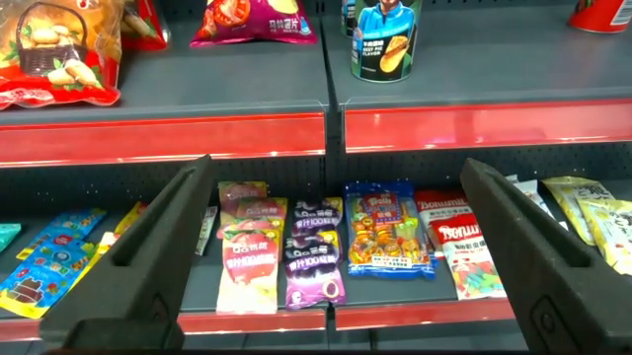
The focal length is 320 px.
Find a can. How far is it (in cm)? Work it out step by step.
Position in the image: (385, 33)
Edge pixels: (353, 37), (414, 42)
Size in the image = sqrt((414 - 353)^2 + (42 - 37)^2) = 61 px
True size: about 6.1 cm
Depth = focal length * true size / size in the image = 320 * 6.1 / 61 = 32.0 cm
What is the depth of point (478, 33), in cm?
43.8
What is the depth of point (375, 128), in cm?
29.8
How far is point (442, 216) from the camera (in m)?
0.683
